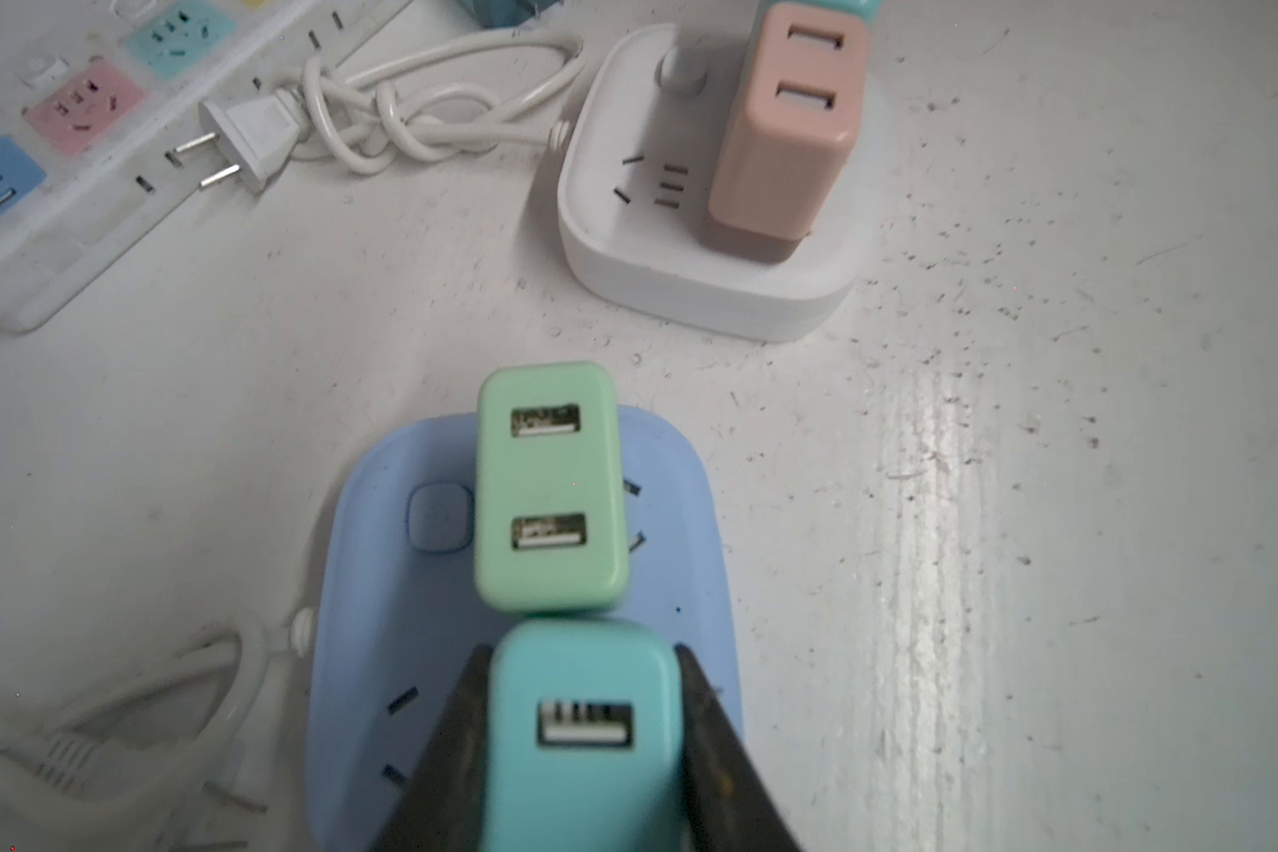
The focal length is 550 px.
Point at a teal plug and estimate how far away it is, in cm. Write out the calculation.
Position in the image: (580, 734)
Endpoints: (489, 738), (682, 738)
Span in pixels = 682 - 489 = 193 px
Real span ≈ 2.5 cm
Depth = focal length · real span / span in pixels = 550 · 2.5 / 193 = 7.1 cm
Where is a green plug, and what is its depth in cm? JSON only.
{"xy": [551, 487], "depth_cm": 9.4}
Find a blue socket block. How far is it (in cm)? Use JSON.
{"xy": [374, 598], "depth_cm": 12.9}
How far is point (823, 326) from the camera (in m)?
0.185
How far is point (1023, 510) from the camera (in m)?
0.160
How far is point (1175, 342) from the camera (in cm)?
17.5
